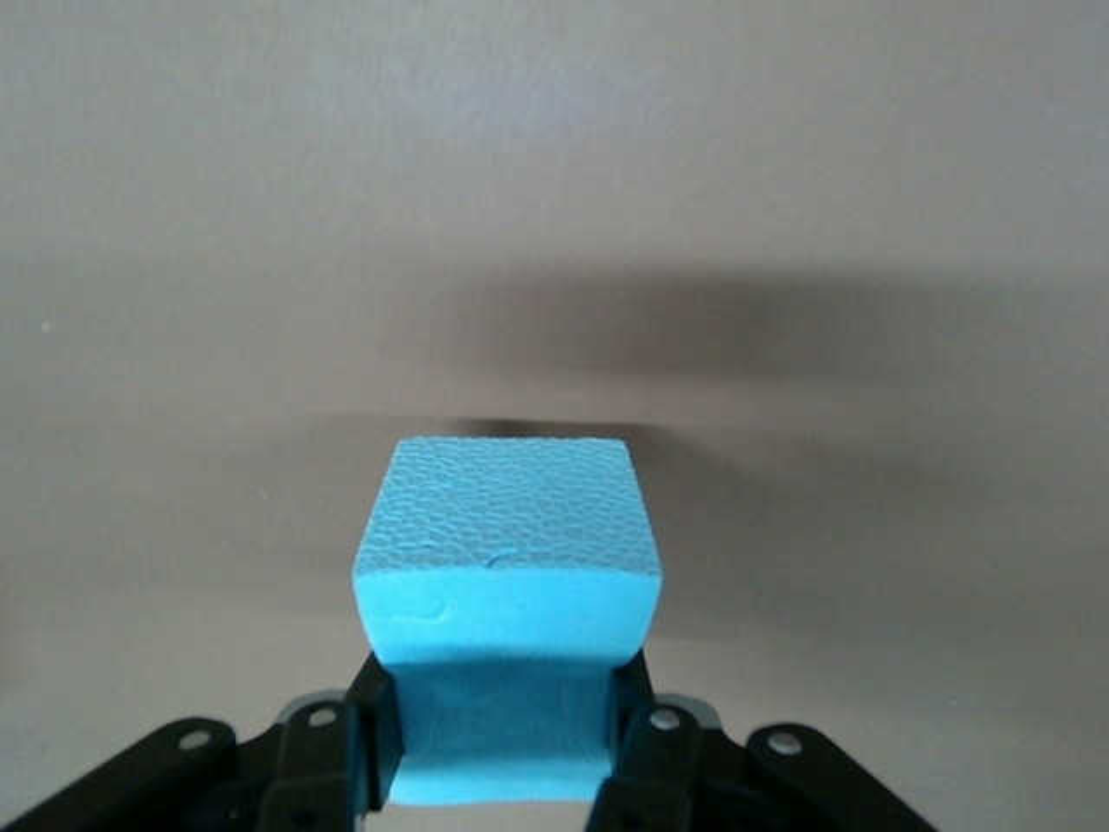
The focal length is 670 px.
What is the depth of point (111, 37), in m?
0.19
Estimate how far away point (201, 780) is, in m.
0.10
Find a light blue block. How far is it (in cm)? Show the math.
Position in the image: (510, 576)
Edge pixels: (364, 621), (648, 621)
Apparent span = 648 - 364 = 284 px
Physical span ≈ 5.5 cm
Depth = focal length · physical span / apparent span = 670 · 5.5 / 284 = 13.0 cm
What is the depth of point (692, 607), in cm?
24.4
